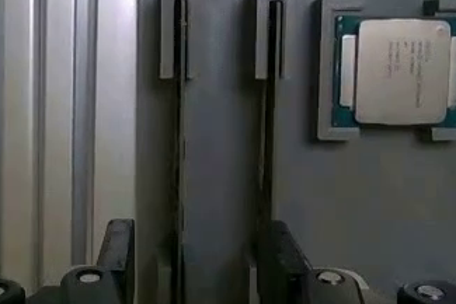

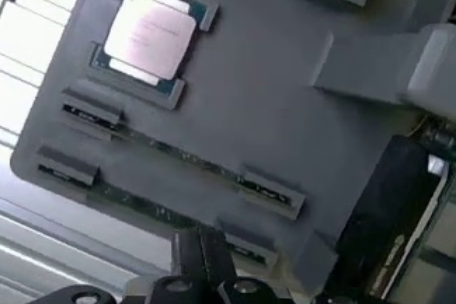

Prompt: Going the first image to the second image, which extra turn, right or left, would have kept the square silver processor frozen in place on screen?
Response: left

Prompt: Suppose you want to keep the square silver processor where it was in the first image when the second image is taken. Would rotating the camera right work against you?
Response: yes

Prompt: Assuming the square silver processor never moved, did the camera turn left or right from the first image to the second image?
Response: right

